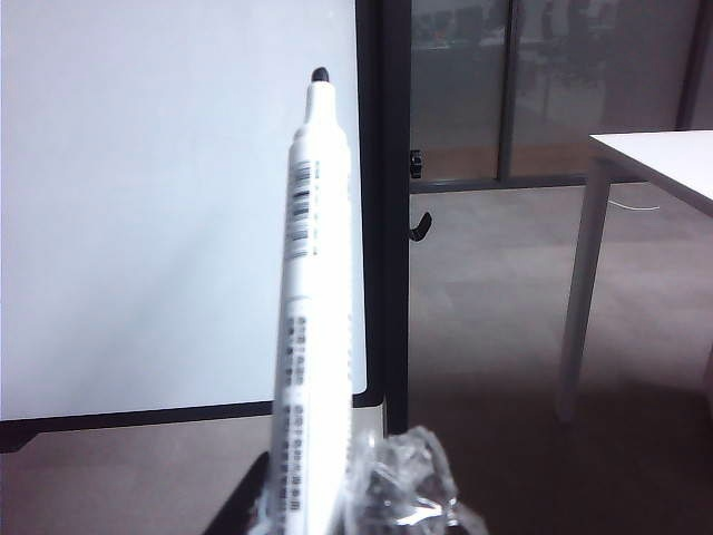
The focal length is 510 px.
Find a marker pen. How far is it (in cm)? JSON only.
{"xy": [306, 323], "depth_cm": 9.8}
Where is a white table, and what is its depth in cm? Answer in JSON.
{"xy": [657, 157], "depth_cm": 92.1}
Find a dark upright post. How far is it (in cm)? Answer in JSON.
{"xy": [384, 211], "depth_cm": 39.8}
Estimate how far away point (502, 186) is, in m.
3.194
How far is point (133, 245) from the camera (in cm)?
40.7
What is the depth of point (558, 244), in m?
2.443
